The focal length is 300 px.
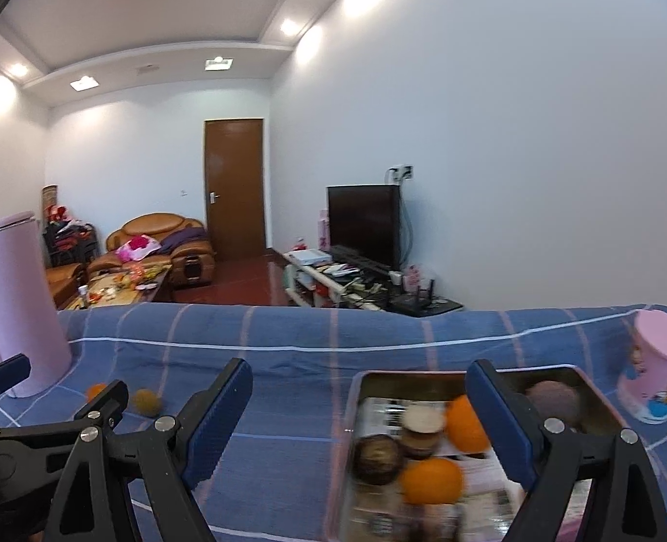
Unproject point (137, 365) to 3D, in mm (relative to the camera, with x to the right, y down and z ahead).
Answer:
(-223, 103, 273)

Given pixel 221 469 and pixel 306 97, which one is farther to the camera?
pixel 306 97

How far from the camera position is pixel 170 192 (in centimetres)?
358.3

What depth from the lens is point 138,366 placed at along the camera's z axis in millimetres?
272

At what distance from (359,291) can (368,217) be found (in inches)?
17.69

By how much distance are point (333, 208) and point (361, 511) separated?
198.7 cm

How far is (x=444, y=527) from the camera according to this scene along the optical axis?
10.9cm

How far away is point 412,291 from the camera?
1359 millimetres

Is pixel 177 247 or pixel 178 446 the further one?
pixel 177 247

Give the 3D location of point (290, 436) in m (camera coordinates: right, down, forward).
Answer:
(-0.037, 0.133, 0.214)

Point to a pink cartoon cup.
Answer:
(660, 365)

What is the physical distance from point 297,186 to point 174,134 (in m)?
2.125

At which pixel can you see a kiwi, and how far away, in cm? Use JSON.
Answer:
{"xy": [554, 399], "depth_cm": 16.4}

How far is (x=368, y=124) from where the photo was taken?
1802mm

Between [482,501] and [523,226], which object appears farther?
[523,226]

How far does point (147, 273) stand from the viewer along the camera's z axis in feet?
5.992

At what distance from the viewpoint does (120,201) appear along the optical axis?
325.3cm

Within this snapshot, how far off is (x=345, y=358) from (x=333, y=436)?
7.4cm

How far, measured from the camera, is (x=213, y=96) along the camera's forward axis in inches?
140.19

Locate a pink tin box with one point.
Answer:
[354,436]
